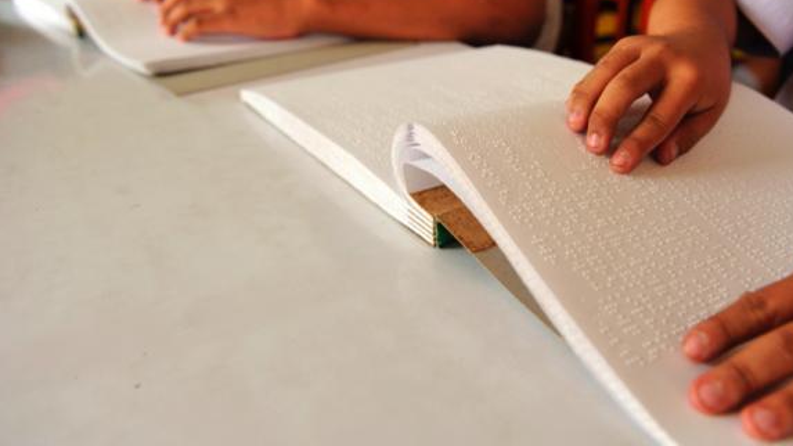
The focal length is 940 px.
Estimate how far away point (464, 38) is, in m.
1.198
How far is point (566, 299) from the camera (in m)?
0.634
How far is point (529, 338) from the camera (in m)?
0.676
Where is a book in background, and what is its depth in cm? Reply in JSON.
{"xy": [143, 29], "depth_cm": 118.5}
